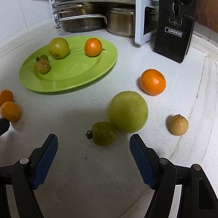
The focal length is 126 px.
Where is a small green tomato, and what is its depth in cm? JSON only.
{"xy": [104, 133], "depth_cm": 12.9}
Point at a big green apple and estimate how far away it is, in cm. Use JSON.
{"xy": [128, 112], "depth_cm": 12.7}
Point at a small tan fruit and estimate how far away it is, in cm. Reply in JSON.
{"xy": [178, 124], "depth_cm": 12.4}
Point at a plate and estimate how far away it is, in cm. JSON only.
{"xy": [71, 79], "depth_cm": 20.7}
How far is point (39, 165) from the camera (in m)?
0.070
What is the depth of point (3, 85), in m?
0.251
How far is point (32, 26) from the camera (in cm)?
41.6
